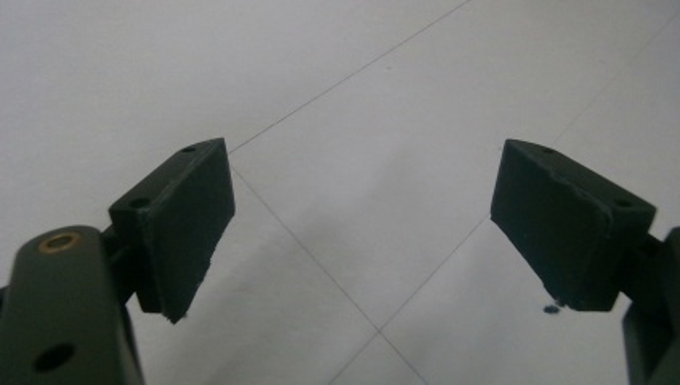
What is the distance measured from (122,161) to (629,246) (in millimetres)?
165

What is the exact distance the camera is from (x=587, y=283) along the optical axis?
0.072 m

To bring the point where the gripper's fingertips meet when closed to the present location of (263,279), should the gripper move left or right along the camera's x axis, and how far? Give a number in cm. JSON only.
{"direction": "left", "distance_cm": 3.2}

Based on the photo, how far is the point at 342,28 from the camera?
0.190 meters

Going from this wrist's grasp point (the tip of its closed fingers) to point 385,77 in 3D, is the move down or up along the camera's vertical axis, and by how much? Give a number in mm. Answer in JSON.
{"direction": "up", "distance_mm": 54}

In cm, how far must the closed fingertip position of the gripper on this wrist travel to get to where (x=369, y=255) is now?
4.0

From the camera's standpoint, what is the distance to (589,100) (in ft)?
0.606

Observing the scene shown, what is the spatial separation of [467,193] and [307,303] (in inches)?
3.24

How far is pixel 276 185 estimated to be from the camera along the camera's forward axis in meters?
0.144

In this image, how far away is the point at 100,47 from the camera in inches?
6.59

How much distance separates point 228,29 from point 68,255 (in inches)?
6.01

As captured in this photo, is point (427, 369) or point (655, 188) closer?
point (427, 369)

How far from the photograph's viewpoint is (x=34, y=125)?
145 mm

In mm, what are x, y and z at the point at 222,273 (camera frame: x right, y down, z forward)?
(-43, 29, 126)

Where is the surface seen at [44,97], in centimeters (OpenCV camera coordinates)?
(-13.0, -4.2, 15.1)

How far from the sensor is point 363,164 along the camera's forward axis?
0.500 feet

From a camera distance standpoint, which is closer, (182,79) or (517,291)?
(517,291)

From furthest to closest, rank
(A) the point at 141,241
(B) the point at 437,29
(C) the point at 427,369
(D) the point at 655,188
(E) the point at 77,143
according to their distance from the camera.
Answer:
(B) the point at 437,29 → (D) the point at 655,188 → (E) the point at 77,143 → (C) the point at 427,369 → (A) the point at 141,241

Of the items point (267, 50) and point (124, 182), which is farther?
point (267, 50)

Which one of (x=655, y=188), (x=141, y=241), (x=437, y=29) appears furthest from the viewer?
(x=437, y=29)

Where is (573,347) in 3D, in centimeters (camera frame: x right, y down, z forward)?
(8.5, 5.7, 12.6)

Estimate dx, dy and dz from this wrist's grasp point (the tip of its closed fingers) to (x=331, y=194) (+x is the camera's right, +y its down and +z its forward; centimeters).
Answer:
(-0.8, 0.6, 3.7)

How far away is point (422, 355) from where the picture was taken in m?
0.120

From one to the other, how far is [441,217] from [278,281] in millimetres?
71

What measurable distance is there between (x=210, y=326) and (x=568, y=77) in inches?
8.46

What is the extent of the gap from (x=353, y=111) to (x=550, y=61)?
0.122 meters

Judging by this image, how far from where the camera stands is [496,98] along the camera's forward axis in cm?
17.8
